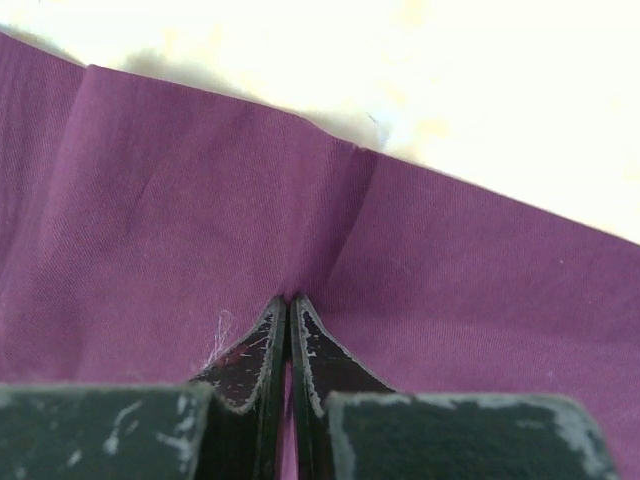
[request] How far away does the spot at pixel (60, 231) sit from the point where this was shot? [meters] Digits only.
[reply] 0.134
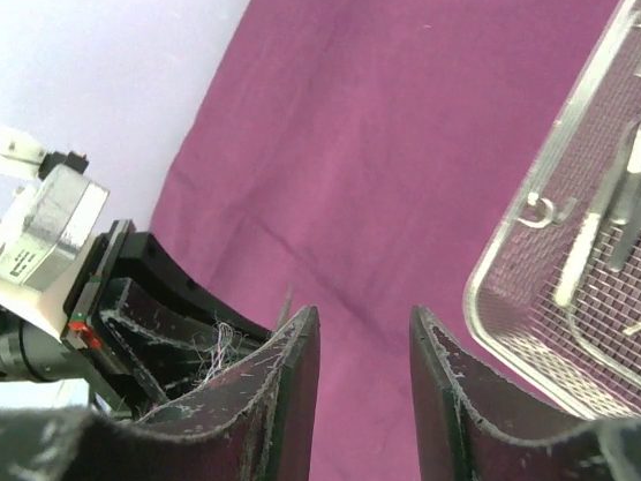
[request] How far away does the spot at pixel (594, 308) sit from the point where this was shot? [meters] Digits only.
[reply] 0.266
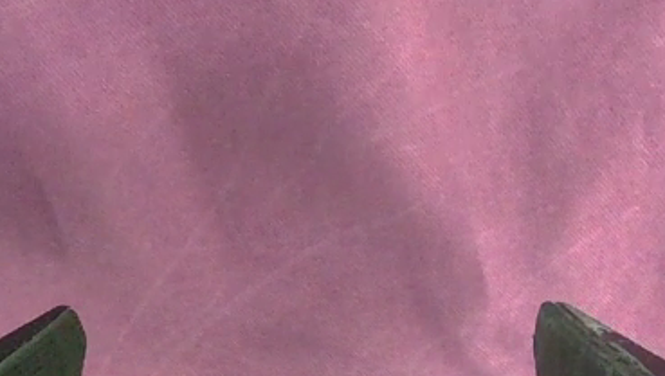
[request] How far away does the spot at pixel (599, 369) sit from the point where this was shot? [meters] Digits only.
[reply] 0.116
